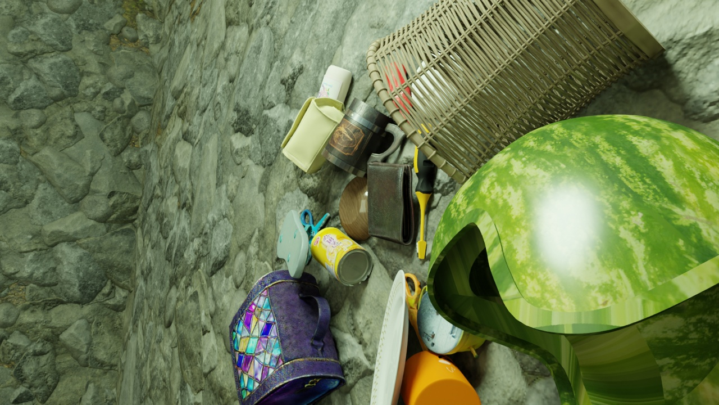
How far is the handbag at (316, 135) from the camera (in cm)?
93.3
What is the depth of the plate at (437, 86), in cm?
76.4
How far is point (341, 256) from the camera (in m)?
0.831
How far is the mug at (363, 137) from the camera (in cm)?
84.1
